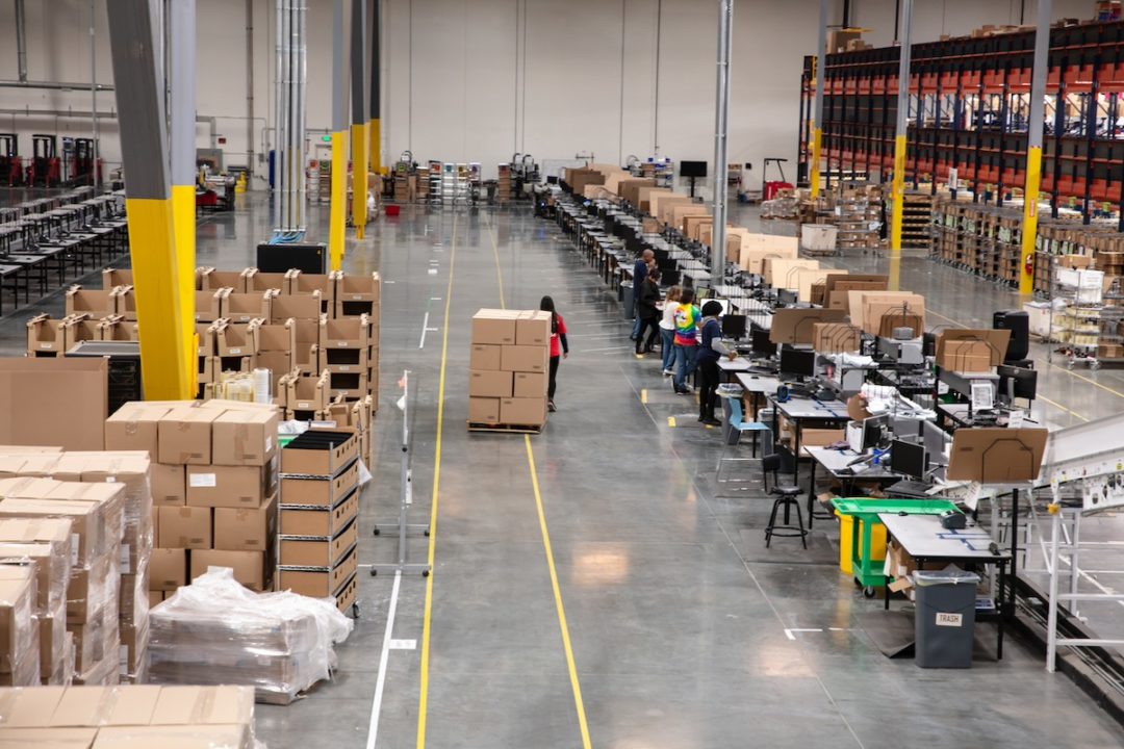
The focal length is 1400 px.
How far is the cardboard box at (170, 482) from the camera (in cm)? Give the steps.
Edges: (168, 464), (168, 505)
True size ≈ 28.0 cm
Apparent size = 505 − 464 = 41 px
Depth = focal length × true size ÷ apparent size = 1400 × 28.0 ÷ 41 = 956.1 cm
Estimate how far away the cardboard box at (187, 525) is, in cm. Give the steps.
Edges: (155, 527), (213, 527)
True size ≈ 39.1 cm
Apparent size = 213 − 155 = 58 px
Depth = focal length × true size ÷ apparent size = 1400 × 39.1 ÷ 58 = 943.8 cm
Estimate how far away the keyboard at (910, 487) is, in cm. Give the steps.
Edges: (884, 493), (930, 495)
True size ≈ 39.3 cm
Apparent size = √((930 − 884)² + (495 − 493)²) = 46 px
Depth = focal length × true size ÷ apparent size = 1400 × 39.3 ÷ 46 = 1196.1 cm
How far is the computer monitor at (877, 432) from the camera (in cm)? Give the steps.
Edges: (876, 416), (876, 448)
True size ≈ 27.7 cm
Apparent size = 448 − 416 = 32 px
Depth = focal length × true size ÷ apparent size = 1400 × 27.7 ÷ 32 = 1211.9 cm
